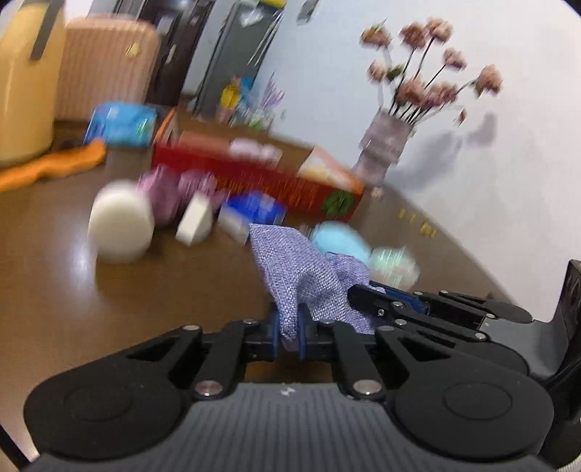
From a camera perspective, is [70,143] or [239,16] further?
[239,16]

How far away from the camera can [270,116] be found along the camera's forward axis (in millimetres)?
2074

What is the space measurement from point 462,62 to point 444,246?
481mm

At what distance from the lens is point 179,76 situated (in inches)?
143.70

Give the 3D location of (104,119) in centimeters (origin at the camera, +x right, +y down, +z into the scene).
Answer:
(-32.5, -21.4, 35.8)

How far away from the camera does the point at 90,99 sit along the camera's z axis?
1.276 feet

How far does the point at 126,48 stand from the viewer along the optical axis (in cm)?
36.0

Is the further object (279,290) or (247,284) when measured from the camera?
(247,284)

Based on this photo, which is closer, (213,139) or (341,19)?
(213,139)

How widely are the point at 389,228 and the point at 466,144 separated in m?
0.482

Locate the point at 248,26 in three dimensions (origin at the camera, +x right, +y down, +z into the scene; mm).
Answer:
(-451, -2359, 2243)

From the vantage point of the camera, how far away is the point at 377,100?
3.568ft

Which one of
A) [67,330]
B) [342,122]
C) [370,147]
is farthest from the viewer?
[342,122]

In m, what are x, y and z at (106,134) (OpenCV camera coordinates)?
(-0.321, -0.188, 0.369)

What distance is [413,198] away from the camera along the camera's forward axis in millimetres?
885

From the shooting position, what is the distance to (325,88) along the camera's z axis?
1461 mm

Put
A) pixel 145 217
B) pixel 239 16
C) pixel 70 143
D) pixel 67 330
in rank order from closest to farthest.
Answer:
pixel 67 330
pixel 145 217
pixel 70 143
pixel 239 16

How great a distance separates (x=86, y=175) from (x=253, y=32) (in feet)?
9.849

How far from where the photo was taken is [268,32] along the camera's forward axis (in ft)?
7.704

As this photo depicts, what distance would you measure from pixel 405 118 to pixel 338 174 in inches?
15.41

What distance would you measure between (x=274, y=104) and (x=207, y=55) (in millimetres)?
2737

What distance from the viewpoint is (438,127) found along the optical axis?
78.3 centimetres

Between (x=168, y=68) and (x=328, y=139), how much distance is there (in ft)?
12.579
